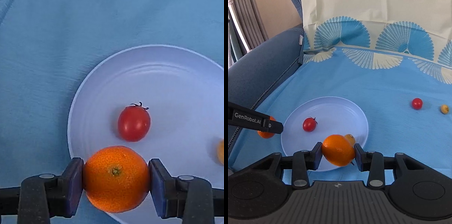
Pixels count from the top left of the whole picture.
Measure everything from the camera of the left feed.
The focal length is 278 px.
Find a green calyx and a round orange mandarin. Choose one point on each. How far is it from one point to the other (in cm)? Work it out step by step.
Green calyx: at (140, 105), depth ≈ 27.8 cm
Round orange mandarin: at (116, 178), depth ≈ 12.8 cm
Difference across the image ≈ 3.8 cm
Depth difference = 27.8 - 12.8 = 15.0 cm
Straight-line distance = √(difference across the image² + depth difference²) = √(3.8² + 15.0²) = 15.5 cm
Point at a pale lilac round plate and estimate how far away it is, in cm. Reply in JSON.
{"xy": [182, 80], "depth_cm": 29.5}
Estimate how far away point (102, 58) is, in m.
0.303
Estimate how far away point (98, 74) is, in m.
0.272
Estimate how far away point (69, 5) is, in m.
0.331
